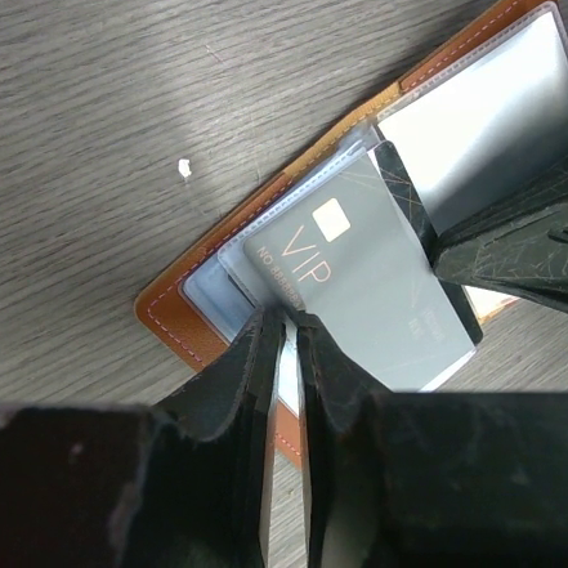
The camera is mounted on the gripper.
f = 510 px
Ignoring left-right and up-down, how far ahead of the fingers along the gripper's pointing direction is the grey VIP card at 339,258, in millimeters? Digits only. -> 16
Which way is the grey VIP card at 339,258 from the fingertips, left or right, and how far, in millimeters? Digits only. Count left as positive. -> -16
